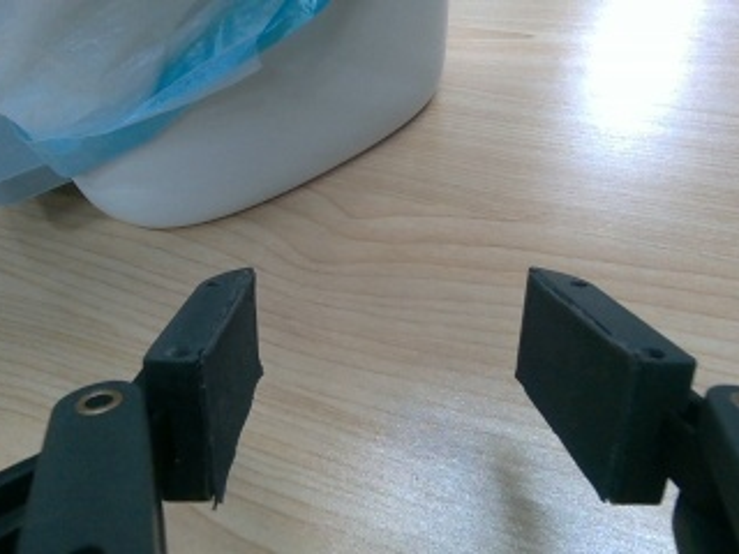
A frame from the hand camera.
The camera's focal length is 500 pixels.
### Quick sanity check: the point at <282, 363> more than 8.3cm out from the camera? (Y/N)
Y.

### Compute the depth difference, the point at <652, 248> minus the point at <631, 326>. [cm]
8.8cm.

### Please determine whether the point at <185, 220> is closer to the camera than the point at <40, 388>. (Y/N)
N.

### distance camera the point at <719, 301>
[cm]
15.1cm.

### Estimate how far from the lens the point at <543, 201> is. [cm]
18.5cm.

